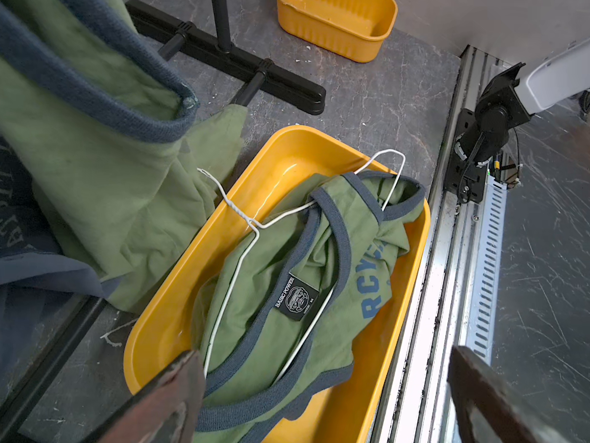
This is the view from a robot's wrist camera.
What side-to-side motion aligns the claw with the yellow tray located at [315, 442]? In centimetres, please. It comes to 1.0 centimetres to the left.
Is the yellow tray located at [315, 442] higher or lower than the gripper's aim point in the wrist camera, and by what distance? In centimetres, please. Nudge it 27.2 centimetres down.
Forward distance along the tool axis, fingertips to the yellow tray located at [315, 442]? In centimetres, please. I'd say 10.8 centimetres.
